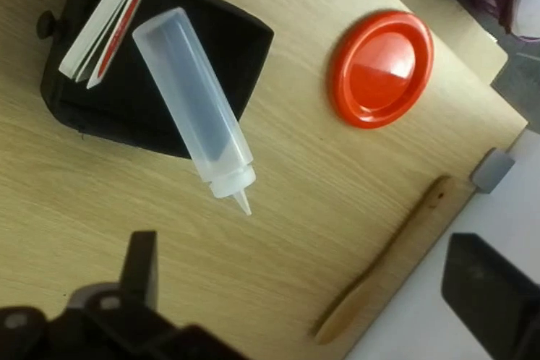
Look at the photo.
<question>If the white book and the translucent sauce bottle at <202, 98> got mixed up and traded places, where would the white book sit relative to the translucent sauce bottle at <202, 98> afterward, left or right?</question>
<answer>Right</answer>
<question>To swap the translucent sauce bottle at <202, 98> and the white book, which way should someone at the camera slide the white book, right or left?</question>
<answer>Right</answer>
